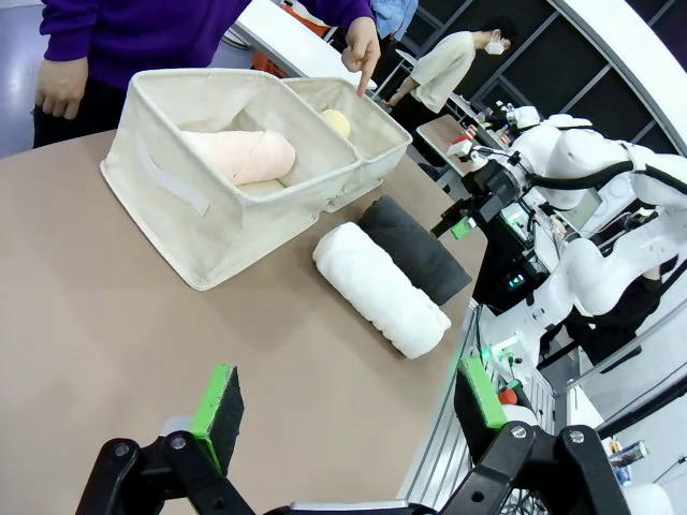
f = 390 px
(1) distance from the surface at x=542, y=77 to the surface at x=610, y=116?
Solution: 88.5cm.
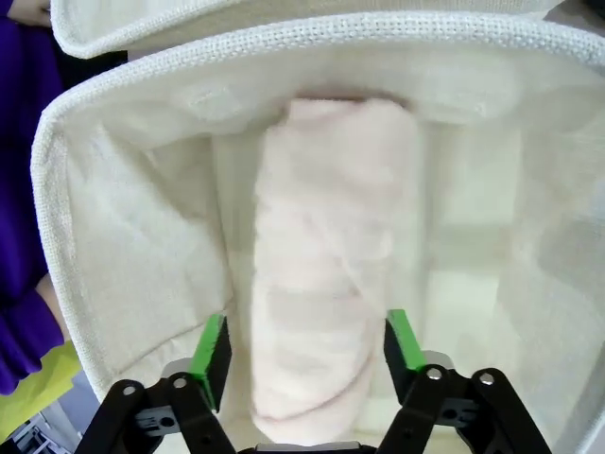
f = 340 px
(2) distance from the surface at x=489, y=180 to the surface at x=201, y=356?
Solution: 17.5cm.
